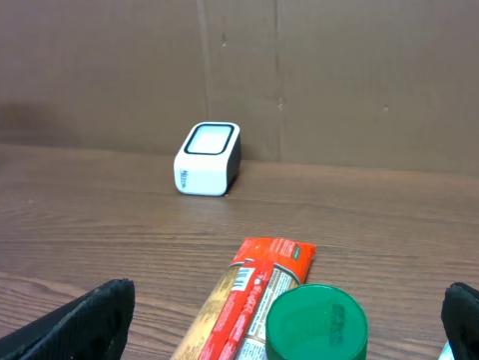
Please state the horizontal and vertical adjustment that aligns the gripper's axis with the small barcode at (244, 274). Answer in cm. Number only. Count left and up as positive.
4.2, -13.4
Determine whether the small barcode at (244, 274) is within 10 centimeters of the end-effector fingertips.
No.
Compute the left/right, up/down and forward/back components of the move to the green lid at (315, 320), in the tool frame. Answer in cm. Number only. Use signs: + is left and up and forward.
-1.6, -9.4, 7.6
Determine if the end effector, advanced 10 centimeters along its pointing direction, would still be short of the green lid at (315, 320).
No.
